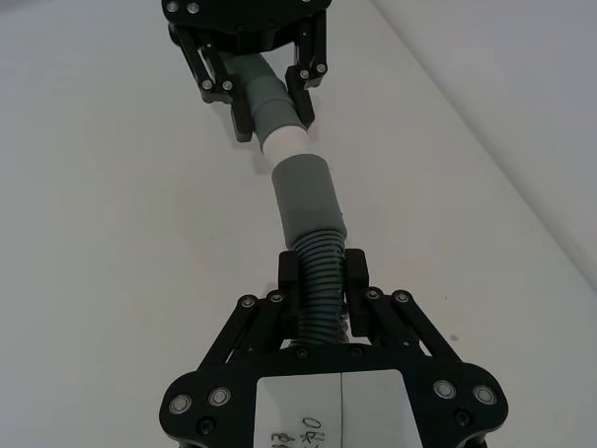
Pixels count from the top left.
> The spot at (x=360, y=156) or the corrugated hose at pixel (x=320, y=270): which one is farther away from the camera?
spot at (x=360, y=156)
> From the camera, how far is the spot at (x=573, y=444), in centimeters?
25.2
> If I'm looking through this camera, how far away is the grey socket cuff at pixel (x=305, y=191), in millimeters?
183
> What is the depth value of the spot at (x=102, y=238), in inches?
12.1
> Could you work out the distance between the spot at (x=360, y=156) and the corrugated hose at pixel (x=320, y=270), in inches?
9.7
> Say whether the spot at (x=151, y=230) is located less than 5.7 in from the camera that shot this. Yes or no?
no
